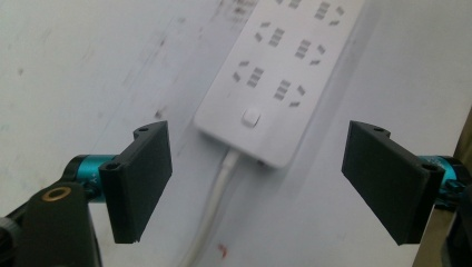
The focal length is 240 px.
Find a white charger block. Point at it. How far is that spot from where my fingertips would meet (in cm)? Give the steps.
Where the fingertips would meet: at (256, 149), depth ≈ 11.4 cm
White charger block: at (254, 111), depth ≈ 19.8 cm
Ahead = object depth - fingertip depth = 19.8 - 11.4 = 8.4 cm
Right of the fingertips ≈ 0.5 cm
Down from the fingertips ≈ -2.5 cm
Straight-line distance = sqrt(ahead^2 + right^2 + down^2) = sqrt(8.4^2 + 0.5^2 + (-2.5)^2) = 8.8 cm
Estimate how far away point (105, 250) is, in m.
0.208
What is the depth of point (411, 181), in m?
0.072
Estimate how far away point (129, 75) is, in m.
0.239
